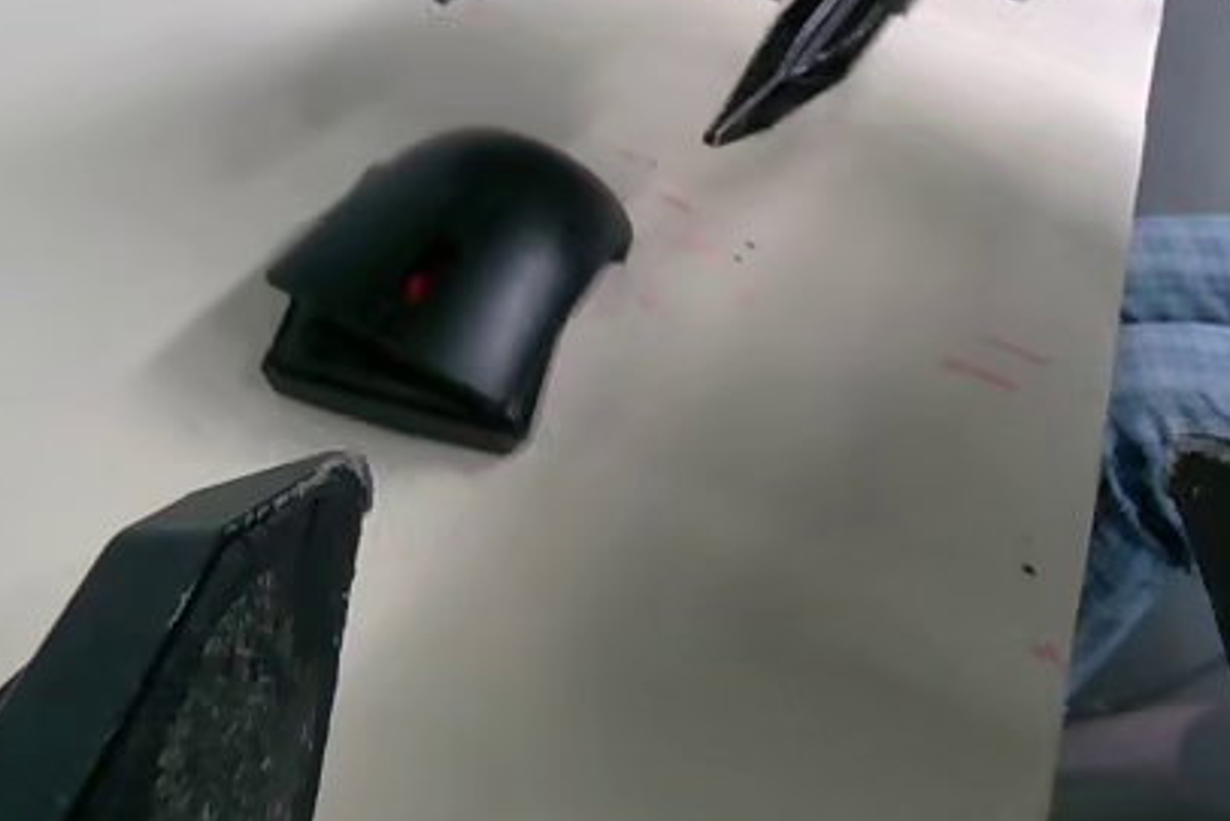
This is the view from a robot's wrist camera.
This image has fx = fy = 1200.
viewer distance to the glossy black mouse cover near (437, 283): 25.7cm.
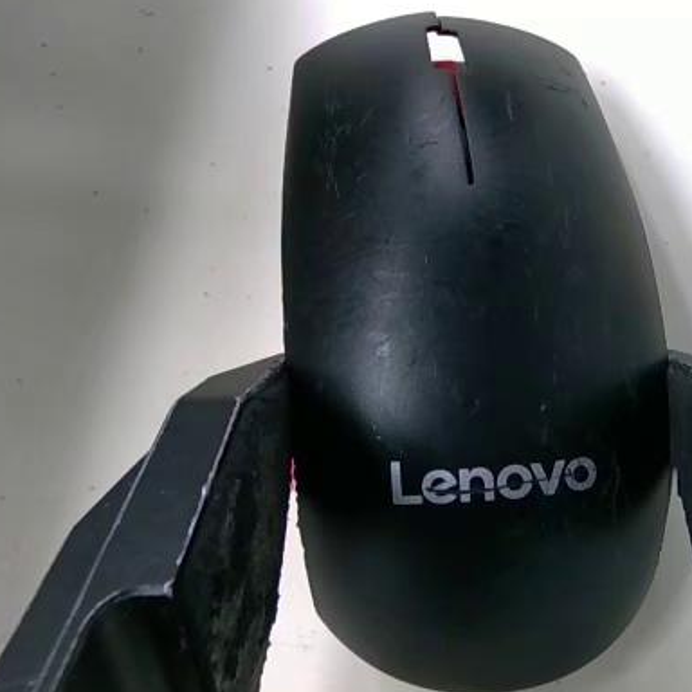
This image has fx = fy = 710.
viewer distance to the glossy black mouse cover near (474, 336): 8.9cm.
